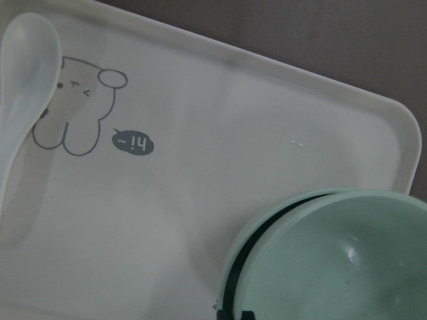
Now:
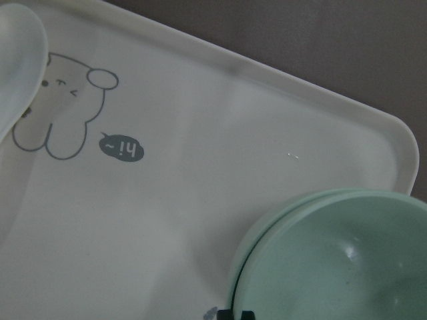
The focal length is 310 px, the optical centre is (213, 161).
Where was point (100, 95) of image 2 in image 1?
[111, 93]
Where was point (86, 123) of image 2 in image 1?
[99, 120]
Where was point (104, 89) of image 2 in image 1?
[114, 88]
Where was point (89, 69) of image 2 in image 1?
[100, 70]
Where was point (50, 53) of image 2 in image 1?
[63, 57]
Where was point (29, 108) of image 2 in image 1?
[47, 109]
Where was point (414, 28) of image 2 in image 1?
[413, 13]
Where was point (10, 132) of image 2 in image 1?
[30, 132]
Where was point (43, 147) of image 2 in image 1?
[61, 144]
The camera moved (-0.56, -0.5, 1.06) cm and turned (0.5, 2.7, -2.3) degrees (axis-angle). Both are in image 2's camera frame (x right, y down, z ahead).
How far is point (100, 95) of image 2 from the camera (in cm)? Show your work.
In image 1: (111, 93)
Lens distortion: small
With the camera's turn undone = (111, 93) rotated by (-0.5, -2.7, 2.3) degrees = (98, 90)
Disparity in y = 90 - 95 = -5 px, too small to triangulate
Depth: about 19.5 cm
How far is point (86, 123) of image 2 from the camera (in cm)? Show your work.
In image 1: (99, 120)
Lens distortion: small
With the camera's turn undone = (99, 120) rotated by (-0.5, -2.7, 2.3) degrees = (84, 117)
Disparity in y = 117 - 123 = -6 px, too small to triangulate
Depth: about 19.5 cm
